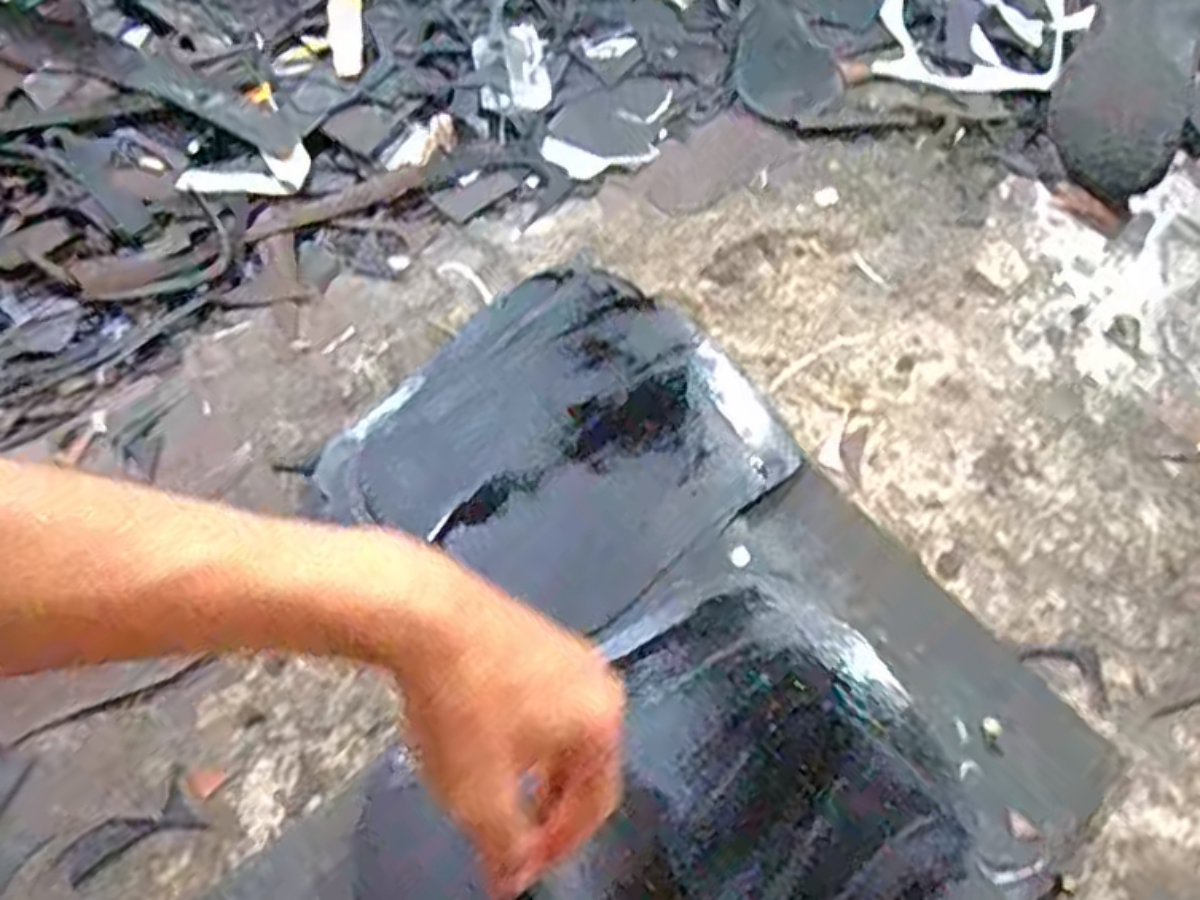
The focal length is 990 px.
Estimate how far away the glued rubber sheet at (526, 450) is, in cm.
65.5
